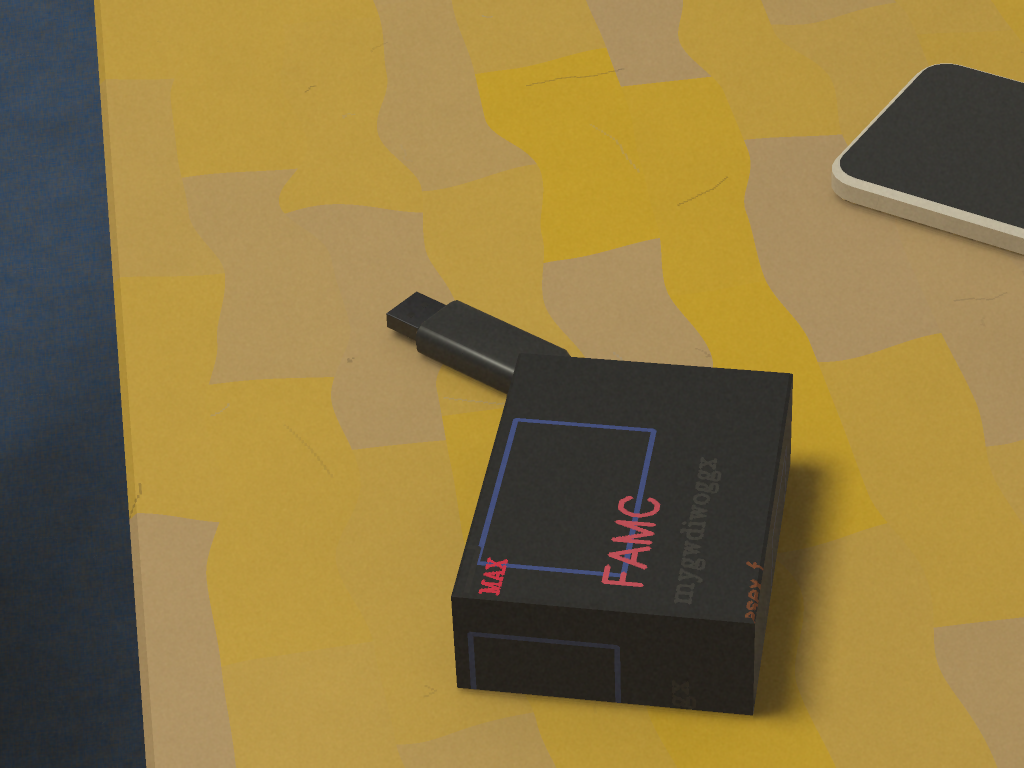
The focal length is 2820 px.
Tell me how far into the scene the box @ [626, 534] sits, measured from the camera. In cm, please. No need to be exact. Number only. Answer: 61
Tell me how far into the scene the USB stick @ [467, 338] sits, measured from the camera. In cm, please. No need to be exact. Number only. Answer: 70
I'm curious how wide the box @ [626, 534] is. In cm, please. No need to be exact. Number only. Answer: 7
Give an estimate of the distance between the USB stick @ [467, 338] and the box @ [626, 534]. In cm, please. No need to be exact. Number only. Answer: 11
